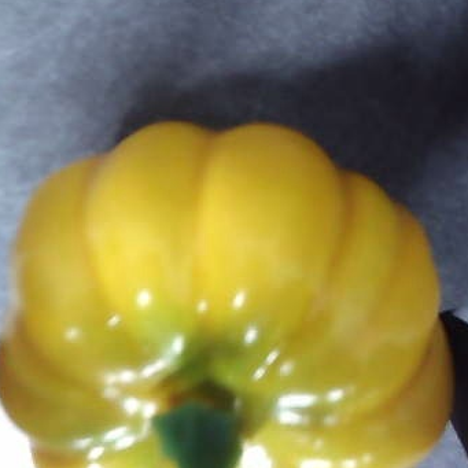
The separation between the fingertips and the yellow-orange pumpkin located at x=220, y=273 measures 1.6 inches.
